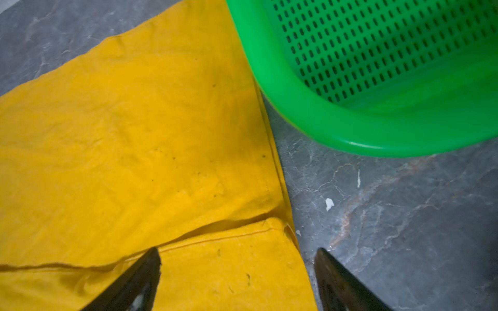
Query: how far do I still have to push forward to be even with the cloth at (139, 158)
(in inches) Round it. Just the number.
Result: 5
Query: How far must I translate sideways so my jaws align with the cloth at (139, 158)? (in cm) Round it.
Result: 12 left
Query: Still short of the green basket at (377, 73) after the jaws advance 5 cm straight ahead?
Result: Yes.
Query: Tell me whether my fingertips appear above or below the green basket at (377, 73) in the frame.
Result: Below.
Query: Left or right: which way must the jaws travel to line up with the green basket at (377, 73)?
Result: right
